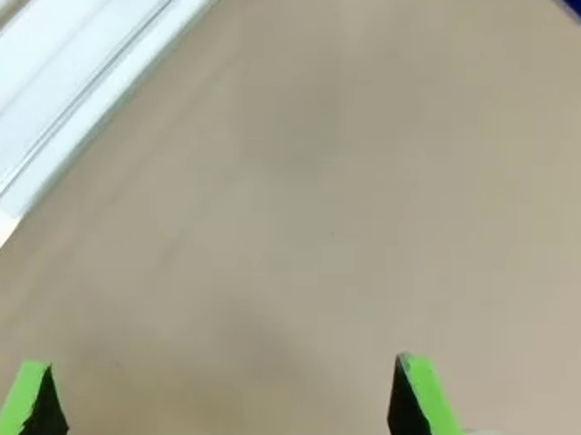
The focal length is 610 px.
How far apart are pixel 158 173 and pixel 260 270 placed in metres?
0.064

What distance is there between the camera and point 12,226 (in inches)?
9.64

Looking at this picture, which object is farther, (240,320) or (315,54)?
(315,54)

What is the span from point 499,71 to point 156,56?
195 mm

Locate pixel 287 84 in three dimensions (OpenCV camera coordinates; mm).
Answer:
(-1, -65, 295)

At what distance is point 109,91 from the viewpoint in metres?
0.265

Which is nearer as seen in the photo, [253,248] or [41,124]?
[41,124]

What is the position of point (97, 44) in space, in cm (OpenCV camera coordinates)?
(-8.9, -8.0, 26.5)

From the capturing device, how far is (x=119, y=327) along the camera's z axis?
257 mm

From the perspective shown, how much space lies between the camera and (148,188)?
0.269m

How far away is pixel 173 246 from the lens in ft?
0.881

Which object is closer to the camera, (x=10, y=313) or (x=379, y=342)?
(x=10, y=313)

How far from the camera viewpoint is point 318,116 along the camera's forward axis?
29.7 cm

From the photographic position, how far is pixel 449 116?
319 millimetres

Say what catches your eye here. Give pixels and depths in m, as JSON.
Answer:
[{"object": "rack", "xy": [22, 84], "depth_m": 0.253}]

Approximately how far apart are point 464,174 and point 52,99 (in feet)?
0.694

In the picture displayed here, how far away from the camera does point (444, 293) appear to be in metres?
0.304

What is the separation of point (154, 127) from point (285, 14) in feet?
0.300
